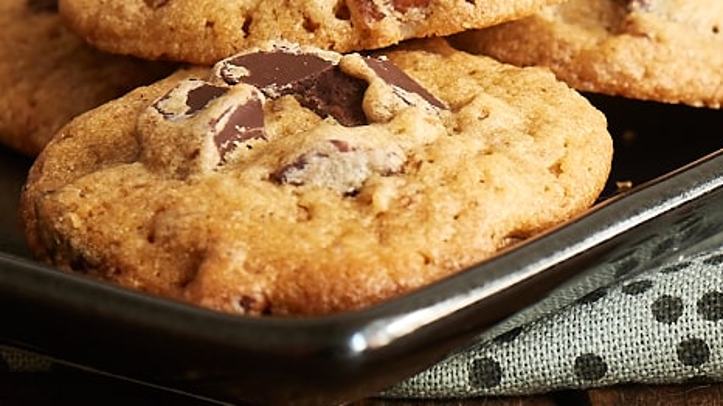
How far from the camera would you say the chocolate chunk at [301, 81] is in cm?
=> 40cm
